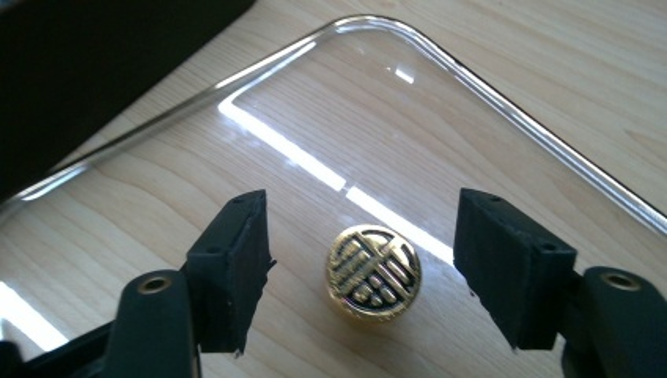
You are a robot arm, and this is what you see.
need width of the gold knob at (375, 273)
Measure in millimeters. The estimated width of the gold knob at (375, 273) is 32 mm.
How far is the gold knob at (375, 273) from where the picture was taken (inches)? The gold knob at (375, 273) lies at roughly 4.6 in from the camera.
